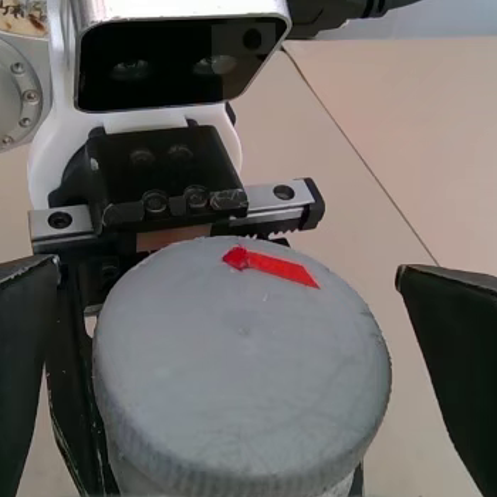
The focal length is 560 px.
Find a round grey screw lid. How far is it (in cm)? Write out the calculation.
Location: (244, 381)
Edge pixels: (94, 373), (389, 373)
Size in pixels = 389 − 94 = 295 px
Physical size ≈ 4.5 cm
Depth = focal length × physical size / size in pixels = 560 × 4.5 / 295 = 8.5 cm
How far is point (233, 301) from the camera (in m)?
0.09
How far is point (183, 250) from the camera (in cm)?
10.3
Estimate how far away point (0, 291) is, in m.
0.07
